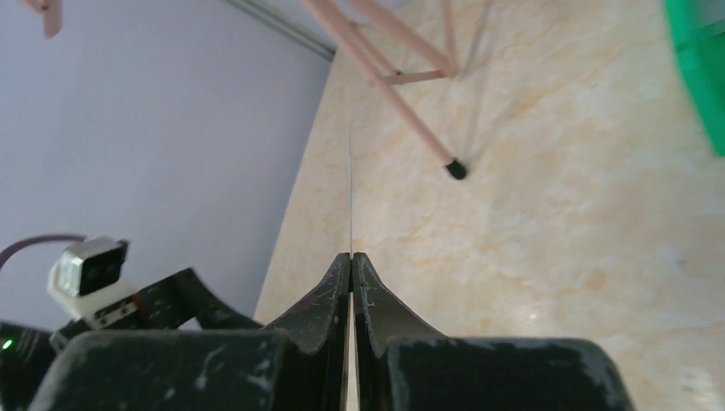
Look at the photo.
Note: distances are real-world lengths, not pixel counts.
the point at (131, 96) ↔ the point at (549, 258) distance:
789mm
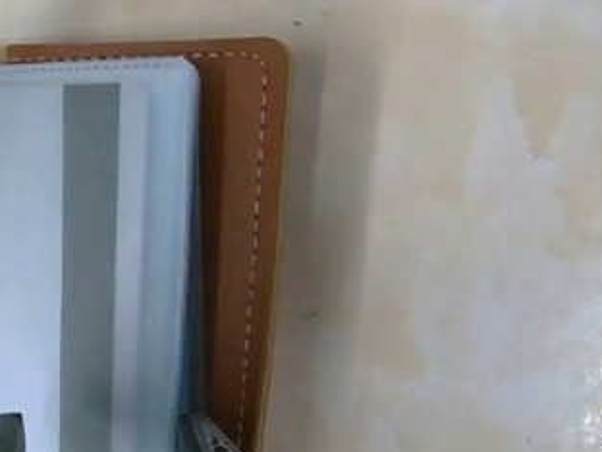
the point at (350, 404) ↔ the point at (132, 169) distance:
63mm
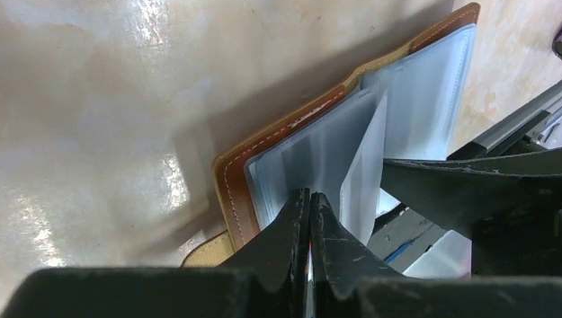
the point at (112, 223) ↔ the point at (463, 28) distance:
174mm
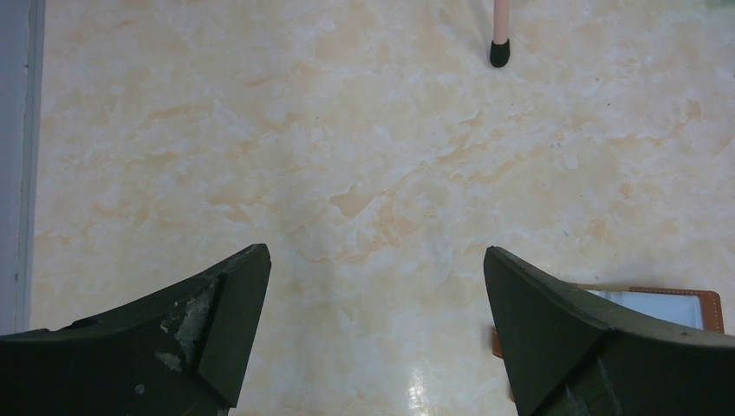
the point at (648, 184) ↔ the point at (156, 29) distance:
547mm
